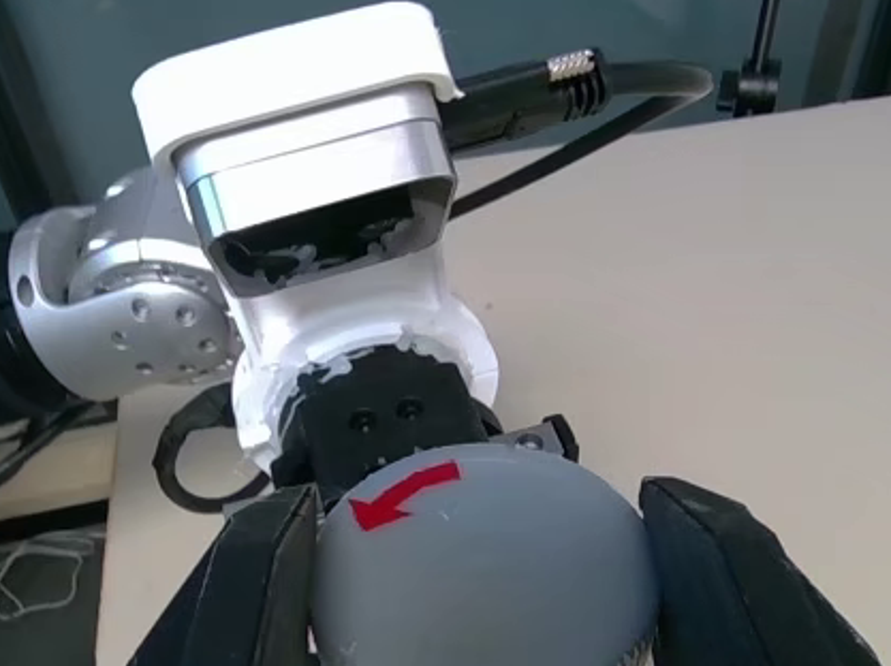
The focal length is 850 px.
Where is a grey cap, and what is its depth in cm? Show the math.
Location: (483, 611)
Edge pixels: (315, 587), (654, 607)
Apparent size = sqrt((654 - 315)^2 + (607 - 587)^2) = 340 px
Real size: about 4.6 cm
Depth = focal length * real size / apparent size = 850 * 4.6 / 340 = 11.5 cm
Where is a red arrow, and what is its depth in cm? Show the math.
Location: (379, 511)
Edge pixels: (358, 518), (459, 472)
Apparent size = sqrt((459 - 358)^2 + (518 - 472)^2) = 111 px
Real size: about 1.7 cm
Depth = focal length * real size / apparent size = 850 * 1.7 / 111 = 13.0 cm
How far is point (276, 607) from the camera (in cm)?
9.5
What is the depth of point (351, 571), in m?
0.116
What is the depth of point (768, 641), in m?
0.086
